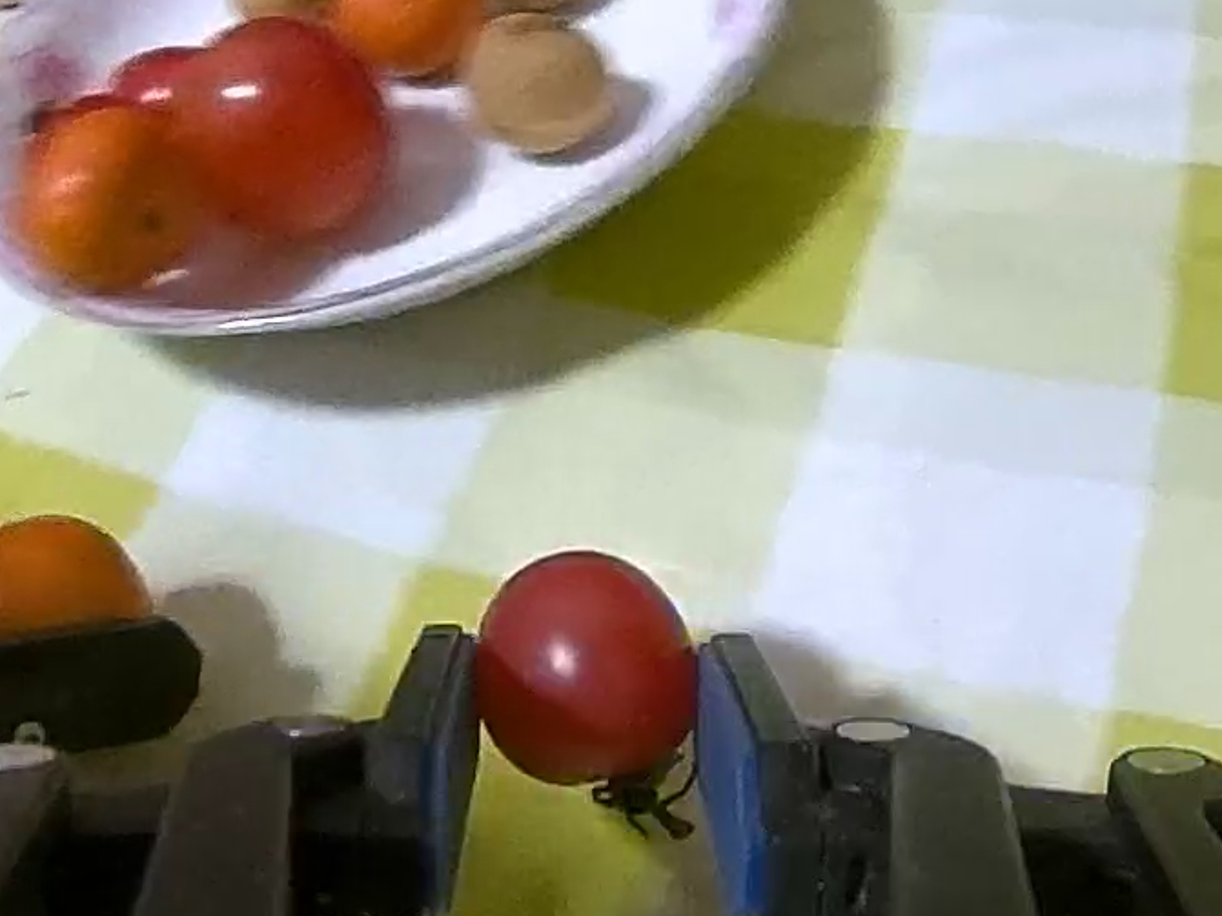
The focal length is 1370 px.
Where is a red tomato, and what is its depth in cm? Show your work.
Pixel: (580, 649)
Endpoints: (585, 552), (585, 780)
Size in pixels = 780 - 552 = 228 px
Actual size ≈ 2.5 cm
Depth = focal length · actual size / size in pixels = 1370 · 2.5 / 228 = 15.0 cm
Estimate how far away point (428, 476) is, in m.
0.236
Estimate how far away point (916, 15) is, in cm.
28.1
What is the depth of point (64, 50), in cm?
30.4
